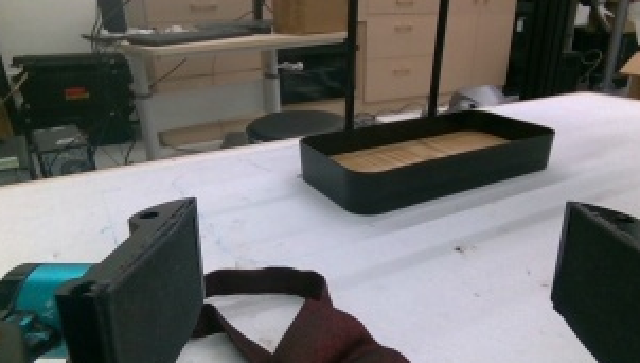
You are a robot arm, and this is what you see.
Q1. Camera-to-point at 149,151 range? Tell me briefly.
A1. The camera is 179cm from the point at 149,151.

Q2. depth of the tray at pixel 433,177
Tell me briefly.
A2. I'd say 32cm.

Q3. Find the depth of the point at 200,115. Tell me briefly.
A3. Approximately 195cm.

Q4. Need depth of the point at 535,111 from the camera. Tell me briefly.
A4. I'd say 56cm.

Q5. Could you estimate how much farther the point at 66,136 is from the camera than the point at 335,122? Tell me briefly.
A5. I'd say 21cm.

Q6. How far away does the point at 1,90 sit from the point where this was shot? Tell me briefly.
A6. It's roughly 235cm from the lens.

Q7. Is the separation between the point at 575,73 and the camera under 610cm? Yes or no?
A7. yes

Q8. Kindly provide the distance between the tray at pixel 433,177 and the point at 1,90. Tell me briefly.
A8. Roughly 267cm.

